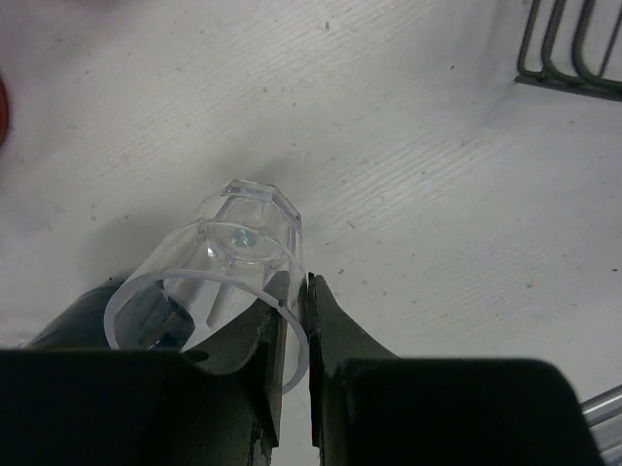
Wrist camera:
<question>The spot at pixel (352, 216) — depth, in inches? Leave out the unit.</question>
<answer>8.7</answer>
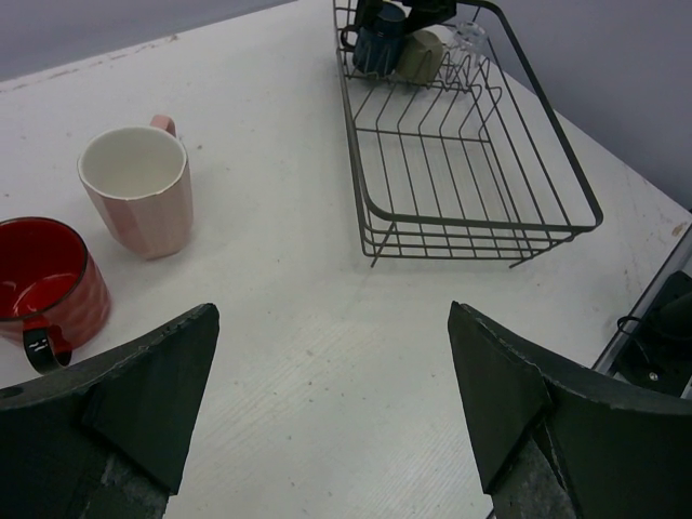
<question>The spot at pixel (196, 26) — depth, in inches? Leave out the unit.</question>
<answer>25.5</answer>
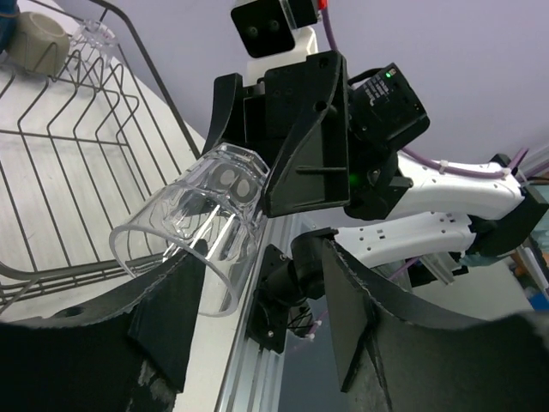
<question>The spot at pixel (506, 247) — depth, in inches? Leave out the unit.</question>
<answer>18.1</answer>
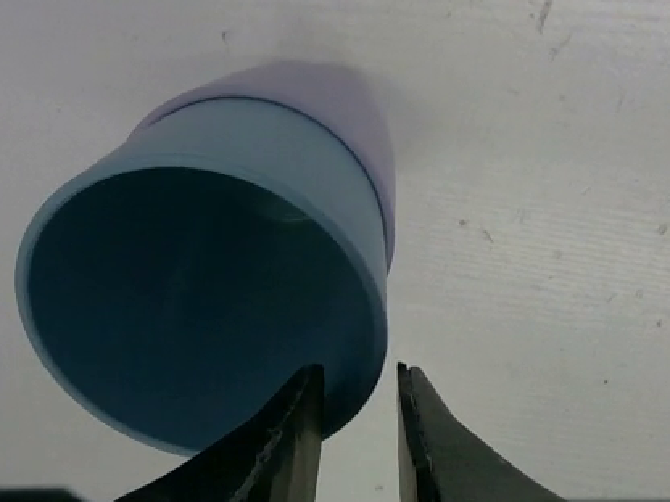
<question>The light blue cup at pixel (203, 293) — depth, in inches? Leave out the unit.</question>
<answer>7.4</answer>
